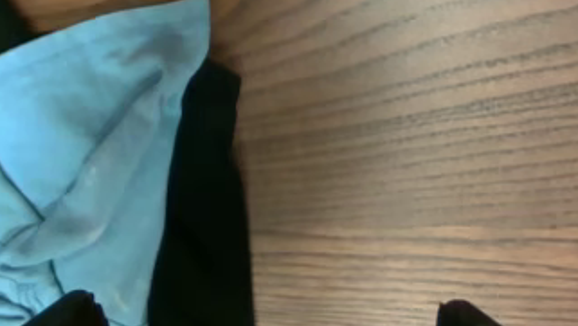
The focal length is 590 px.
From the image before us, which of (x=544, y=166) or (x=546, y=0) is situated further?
(x=544, y=166)

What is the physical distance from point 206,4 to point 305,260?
0.131 meters

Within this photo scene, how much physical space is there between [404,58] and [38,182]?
0.177 metres

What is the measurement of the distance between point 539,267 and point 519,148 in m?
0.060

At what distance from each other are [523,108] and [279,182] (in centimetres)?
11.6

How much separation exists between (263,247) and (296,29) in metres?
0.107

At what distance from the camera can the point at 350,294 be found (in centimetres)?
29.6

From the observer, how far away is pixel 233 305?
11.62 inches

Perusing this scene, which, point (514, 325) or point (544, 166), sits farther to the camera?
point (514, 325)

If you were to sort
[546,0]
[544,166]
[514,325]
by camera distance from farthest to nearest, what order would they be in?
[514,325]
[544,166]
[546,0]

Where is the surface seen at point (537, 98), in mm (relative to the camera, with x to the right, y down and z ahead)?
(111, -29, 263)

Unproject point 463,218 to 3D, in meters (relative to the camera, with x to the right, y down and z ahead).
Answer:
(0.082, 0.026, 0.281)

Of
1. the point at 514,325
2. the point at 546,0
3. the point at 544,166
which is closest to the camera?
the point at 546,0

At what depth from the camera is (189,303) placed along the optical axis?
0.292 metres

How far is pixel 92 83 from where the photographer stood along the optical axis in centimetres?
25.9

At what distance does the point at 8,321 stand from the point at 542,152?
0.862ft

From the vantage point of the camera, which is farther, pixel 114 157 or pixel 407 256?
pixel 407 256

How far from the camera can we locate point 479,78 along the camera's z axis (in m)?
0.262

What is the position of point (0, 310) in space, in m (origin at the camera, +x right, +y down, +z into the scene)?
(-0.137, 0.070, 0.279)

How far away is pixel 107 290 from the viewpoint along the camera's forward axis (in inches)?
11.12

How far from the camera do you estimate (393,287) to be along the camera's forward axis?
293 mm

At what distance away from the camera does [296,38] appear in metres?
0.261

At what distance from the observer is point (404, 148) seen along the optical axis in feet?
0.896
